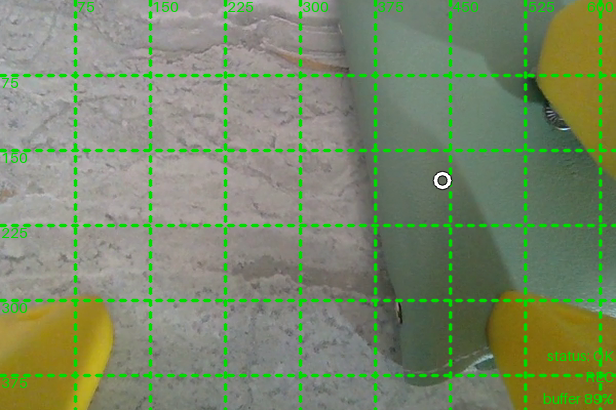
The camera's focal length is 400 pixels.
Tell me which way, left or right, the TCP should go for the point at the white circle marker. right
